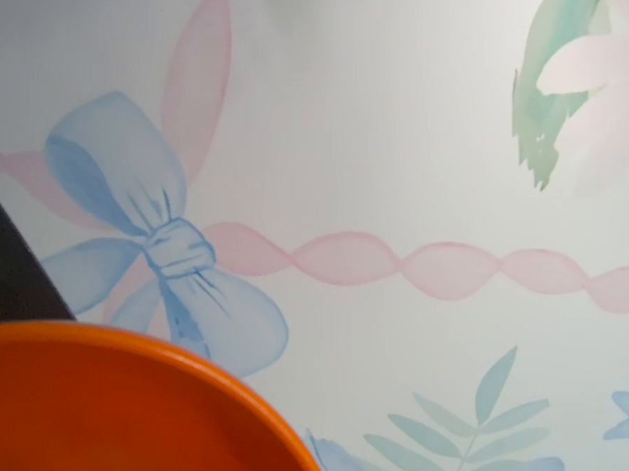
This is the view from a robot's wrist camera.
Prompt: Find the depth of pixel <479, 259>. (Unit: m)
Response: 0.245 m

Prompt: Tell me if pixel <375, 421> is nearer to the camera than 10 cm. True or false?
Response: False

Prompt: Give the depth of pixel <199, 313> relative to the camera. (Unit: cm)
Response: 24.6 cm

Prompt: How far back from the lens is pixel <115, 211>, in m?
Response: 0.235 m

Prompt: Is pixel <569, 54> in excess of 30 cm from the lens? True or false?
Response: False

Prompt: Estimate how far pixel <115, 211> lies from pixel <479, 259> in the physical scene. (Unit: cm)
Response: 18.2 cm

